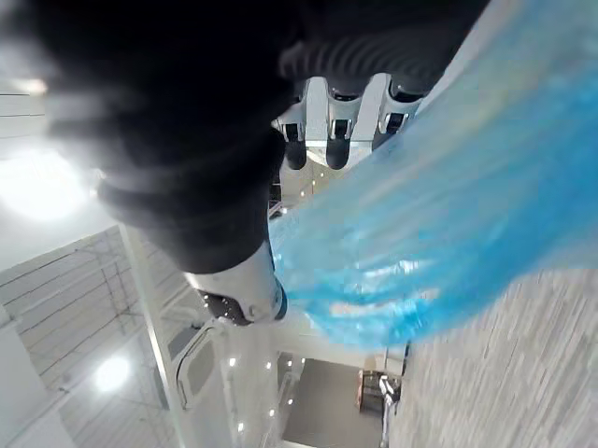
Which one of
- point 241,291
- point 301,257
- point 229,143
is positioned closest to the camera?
point 229,143

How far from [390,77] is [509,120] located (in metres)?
0.109

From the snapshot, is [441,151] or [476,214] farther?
[476,214]

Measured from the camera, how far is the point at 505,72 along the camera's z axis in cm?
14.5

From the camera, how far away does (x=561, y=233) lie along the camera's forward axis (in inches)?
6.03

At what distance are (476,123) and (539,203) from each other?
0.172 ft

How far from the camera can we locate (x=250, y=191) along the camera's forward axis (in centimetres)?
6.4

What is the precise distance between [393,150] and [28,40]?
0.349 ft

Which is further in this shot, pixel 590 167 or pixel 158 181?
pixel 590 167

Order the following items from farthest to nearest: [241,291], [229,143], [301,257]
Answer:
[301,257] → [241,291] → [229,143]

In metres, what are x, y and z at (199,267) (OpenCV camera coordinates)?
(-0.025, 0.009, 0.078)

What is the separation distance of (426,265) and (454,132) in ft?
0.168

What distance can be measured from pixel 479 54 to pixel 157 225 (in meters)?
0.182

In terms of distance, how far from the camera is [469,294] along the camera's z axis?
119 mm

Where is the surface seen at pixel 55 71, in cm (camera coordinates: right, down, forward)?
(-3.5, -2.4, 4.2)

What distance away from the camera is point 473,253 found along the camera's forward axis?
152mm

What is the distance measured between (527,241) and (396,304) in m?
0.095

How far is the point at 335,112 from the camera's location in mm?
115

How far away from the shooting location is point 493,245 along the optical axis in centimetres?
15.0

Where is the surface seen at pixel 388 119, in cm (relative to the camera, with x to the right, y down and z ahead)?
(3.7, -4.3, 10.8)

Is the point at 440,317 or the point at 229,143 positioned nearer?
the point at 229,143

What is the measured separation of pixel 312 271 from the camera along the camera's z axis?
0.123 meters

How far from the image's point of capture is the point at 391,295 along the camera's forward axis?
114 millimetres
